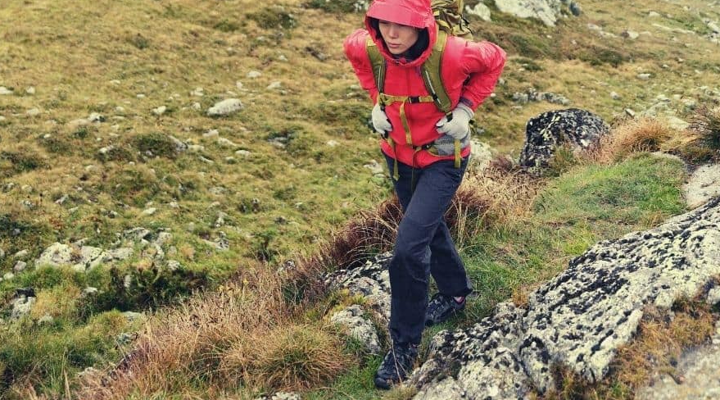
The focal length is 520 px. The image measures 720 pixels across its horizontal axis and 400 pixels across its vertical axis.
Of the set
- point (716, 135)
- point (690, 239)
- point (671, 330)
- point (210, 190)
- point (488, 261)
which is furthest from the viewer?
point (210, 190)

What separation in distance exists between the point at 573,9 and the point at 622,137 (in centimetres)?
2445

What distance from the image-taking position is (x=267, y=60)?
60.4ft

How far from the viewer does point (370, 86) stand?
4635mm

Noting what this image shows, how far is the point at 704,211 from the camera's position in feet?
16.1

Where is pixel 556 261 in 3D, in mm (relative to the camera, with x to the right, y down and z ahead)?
(2154, 669, 5703)

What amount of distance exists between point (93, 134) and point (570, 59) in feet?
66.8

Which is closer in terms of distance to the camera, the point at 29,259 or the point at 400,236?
the point at 400,236

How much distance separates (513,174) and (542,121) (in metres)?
2.82

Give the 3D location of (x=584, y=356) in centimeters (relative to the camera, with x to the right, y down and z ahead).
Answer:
(152, 105, 352)

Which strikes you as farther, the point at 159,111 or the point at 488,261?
the point at 159,111

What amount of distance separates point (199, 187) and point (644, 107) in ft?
52.4

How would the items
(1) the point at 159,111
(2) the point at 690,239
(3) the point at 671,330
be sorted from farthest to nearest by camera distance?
(1) the point at 159,111
(2) the point at 690,239
(3) the point at 671,330

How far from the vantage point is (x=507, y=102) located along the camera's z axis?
18154mm

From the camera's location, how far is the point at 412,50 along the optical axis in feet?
13.5

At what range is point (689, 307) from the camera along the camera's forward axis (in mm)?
3554

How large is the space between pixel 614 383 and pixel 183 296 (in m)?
6.01

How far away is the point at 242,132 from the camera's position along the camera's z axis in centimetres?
1354

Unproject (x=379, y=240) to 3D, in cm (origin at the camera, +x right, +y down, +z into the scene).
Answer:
(27, 56, 723)

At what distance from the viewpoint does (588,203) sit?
24.0ft

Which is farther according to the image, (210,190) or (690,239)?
(210,190)

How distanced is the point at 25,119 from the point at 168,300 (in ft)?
23.0

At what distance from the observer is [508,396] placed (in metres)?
3.68
